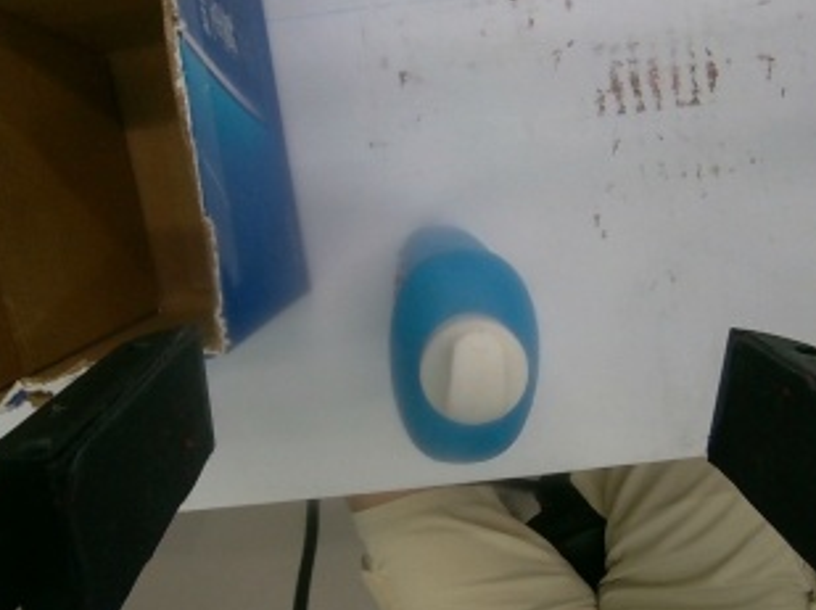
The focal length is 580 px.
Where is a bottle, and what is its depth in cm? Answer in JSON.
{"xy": [466, 341], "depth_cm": 16.3}
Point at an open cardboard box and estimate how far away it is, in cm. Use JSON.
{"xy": [59, 165], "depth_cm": 26.9}
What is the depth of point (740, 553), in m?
0.485
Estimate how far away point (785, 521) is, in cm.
8.1
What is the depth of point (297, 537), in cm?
114.7
